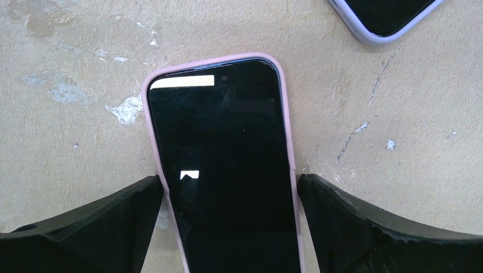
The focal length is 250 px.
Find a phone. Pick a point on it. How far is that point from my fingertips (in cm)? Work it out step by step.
Where the fingertips would meet: at (232, 180), depth ≈ 14.8 cm
Phone: at (215, 103), depth ≈ 13.4 cm
Ahead = object depth - fingertip depth = 13.4 - 14.8 = -1.4 cm
Right of the fingertips ≈ -0.8 cm
Down from the fingertips ≈ -4.4 cm
Distance = √(ahead² + right² + down²) = √((-1.4)² + (-0.8)² + (-4.4)²) = 4.7 cm
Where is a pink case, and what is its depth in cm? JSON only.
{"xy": [178, 67], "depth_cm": 13.4}
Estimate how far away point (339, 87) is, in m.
0.139
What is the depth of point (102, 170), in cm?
14.9
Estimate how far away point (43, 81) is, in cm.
13.7
